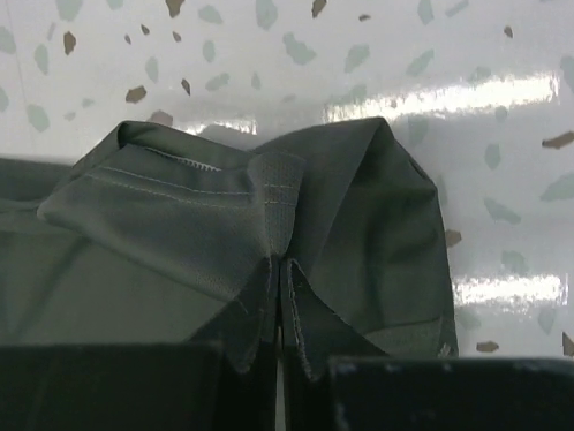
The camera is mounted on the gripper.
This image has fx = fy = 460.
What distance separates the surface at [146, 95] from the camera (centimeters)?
25.2 cm.
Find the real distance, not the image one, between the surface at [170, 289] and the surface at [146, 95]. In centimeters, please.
11.3 cm.
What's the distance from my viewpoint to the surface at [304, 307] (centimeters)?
10.0 cm.
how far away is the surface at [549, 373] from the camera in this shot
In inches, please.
1.3 in.
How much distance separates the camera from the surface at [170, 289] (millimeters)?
270 mm.
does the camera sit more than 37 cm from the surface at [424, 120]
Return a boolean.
False
